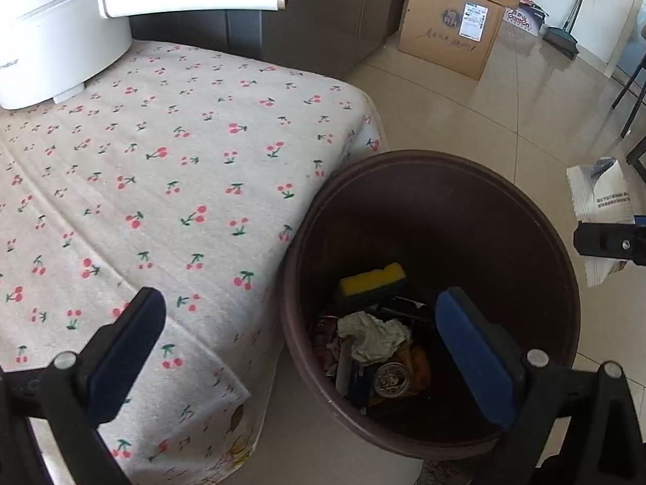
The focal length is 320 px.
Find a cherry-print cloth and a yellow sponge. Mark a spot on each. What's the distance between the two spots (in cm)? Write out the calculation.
Cherry-print cloth: at (178, 176), depth ≈ 21.6 cm
Yellow sponge: at (361, 290), depth ≈ 38.5 cm
Difference in the image plane ≈ 20.7 cm
Depth difference = 38.5 − 21.6 = 16.9 cm
Distance = √(difference in the image plane² + depth difference²) = √(20.7² + 16.9²) = 26.7 cm
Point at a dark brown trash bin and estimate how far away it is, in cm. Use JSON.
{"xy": [440, 214], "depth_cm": 32.5}
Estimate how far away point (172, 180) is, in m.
0.214
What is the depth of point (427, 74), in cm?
95.5
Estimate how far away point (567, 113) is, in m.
0.971
